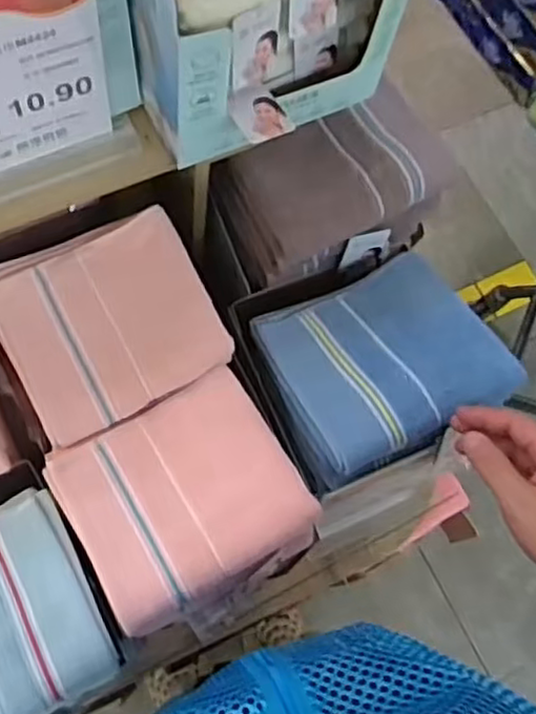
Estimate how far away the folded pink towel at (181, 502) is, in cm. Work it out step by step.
Edges: (85, 550), (282, 449)
Physical size ~ 18.6 cm
Size in pixels = sqrt((282 - 85)**2 + (550 - 449)**2) = 221 px
Focal length ~ 720 px
Depth = focal length * physical size / size in pixels = 720 * 18.6 / 221 = 60.6 cm
